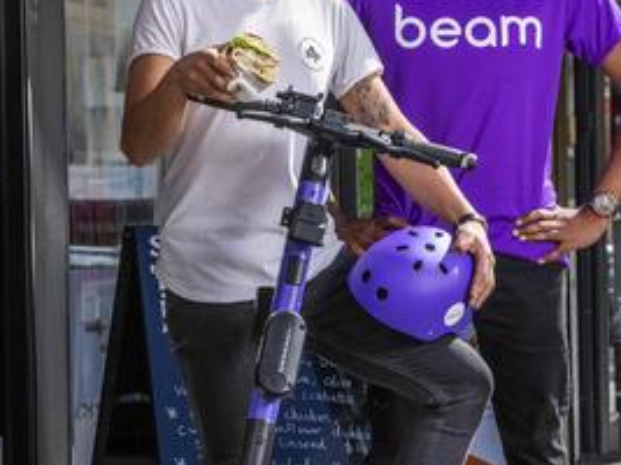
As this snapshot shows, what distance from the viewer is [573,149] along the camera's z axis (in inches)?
642

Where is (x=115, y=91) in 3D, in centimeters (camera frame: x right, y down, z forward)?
(-59, -42, 965)

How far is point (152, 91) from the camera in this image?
230 inches

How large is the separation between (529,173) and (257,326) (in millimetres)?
937

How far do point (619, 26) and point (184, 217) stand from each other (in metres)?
1.13

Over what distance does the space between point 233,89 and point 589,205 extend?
4.40 ft

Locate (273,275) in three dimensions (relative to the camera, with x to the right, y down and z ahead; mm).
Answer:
(-69, 80, 5965)

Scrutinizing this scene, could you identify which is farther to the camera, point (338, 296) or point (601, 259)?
point (601, 259)

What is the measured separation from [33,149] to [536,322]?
100 inches

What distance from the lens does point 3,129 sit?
8.60 meters

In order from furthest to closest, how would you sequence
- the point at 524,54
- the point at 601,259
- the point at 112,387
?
1. the point at 601,259
2. the point at 112,387
3. the point at 524,54

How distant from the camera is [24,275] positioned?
861 centimetres

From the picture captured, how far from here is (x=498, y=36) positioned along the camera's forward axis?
21.1ft

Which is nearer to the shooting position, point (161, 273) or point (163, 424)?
point (161, 273)

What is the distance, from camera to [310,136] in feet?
18.1

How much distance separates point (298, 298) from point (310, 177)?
210 mm

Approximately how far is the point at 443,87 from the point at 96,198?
3.24m

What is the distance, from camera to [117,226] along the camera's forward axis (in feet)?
31.9

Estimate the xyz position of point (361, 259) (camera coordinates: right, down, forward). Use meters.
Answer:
(0.09, 0.05, 5.88)

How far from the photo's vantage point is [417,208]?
649cm

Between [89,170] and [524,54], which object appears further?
[89,170]

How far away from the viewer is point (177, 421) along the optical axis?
8.27 metres

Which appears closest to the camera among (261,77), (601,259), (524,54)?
(261,77)
